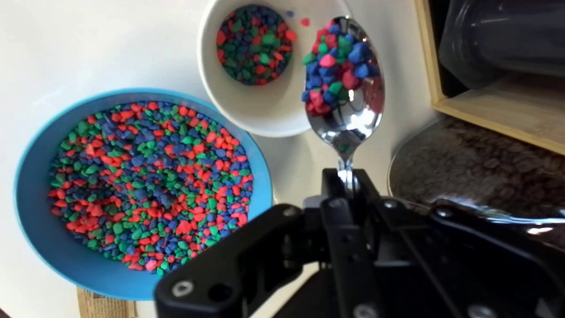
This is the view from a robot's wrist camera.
Is point <140, 259> nearer the camera than point <517, 202>, or is it the reverse?
Point <517, 202>
Tell me whether point <542, 44> is closer to the camera than point <294, 156>. Reply YES or NO.
YES
what depth is point <361, 36> at
No need to be exact.
Roughly 16 centimeters
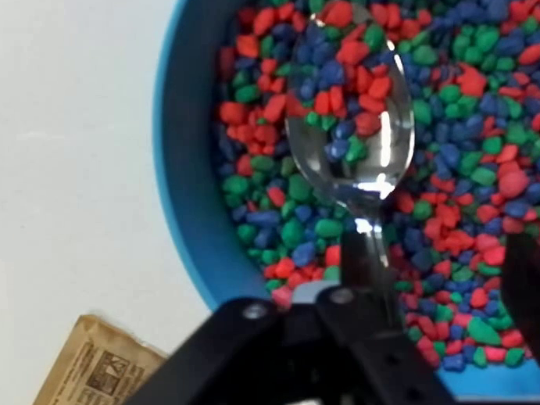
Is point <222, 213> nearer the camera than point <44, 168>, or is it the reverse?
Point <222, 213>
Tell me whether point <180, 163> is closer to the camera than point <126, 163>. Reply YES or NO.
YES
what depth is point <71, 232> at
No need to be exact.
Roughly 22 centimeters
